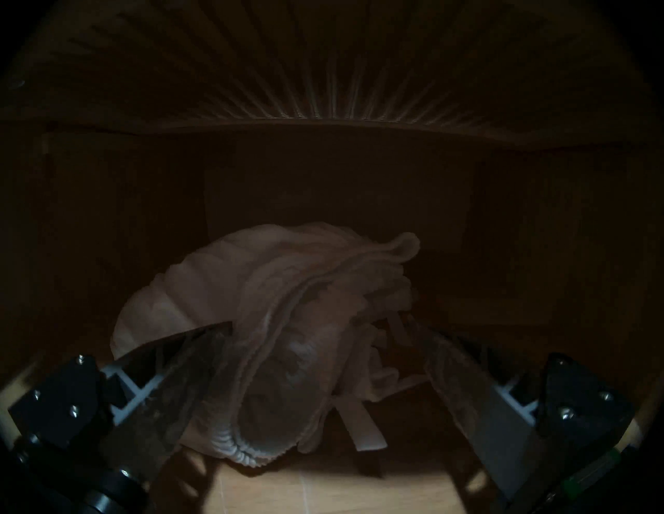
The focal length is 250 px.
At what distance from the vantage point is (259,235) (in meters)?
0.161

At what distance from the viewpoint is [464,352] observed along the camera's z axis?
0.248ft

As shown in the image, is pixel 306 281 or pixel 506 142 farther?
pixel 506 142

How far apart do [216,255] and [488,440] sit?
15.6cm

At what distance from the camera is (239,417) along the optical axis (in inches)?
3.38

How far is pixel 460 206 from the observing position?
1.104 feet

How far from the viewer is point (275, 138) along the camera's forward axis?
1.044 feet

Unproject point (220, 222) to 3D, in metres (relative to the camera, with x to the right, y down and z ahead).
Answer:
(-0.156, -0.048, 0.357)

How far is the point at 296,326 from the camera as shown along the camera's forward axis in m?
0.106

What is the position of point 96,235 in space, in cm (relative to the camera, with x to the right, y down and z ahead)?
(-18.6, -1.6, 17.4)

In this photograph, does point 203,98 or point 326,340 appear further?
point 203,98

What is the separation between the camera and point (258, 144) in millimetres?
321

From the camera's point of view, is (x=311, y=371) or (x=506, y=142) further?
(x=506, y=142)

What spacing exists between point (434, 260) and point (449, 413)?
0.749 ft

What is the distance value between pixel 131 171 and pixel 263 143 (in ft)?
0.541

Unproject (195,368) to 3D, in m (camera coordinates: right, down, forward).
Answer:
(-0.044, 0.037, 0.078)

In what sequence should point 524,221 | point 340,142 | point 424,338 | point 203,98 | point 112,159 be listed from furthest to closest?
point 340,142 > point 524,221 > point 112,159 > point 203,98 > point 424,338

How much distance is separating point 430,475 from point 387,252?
0.114 meters

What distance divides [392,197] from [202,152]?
0.265 meters

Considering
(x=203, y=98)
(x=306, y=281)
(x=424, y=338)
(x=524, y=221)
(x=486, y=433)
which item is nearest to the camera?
(x=486, y=433)

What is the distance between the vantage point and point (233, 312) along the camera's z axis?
0.399ft

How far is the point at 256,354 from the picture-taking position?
97mm

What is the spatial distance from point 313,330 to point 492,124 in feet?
0.617
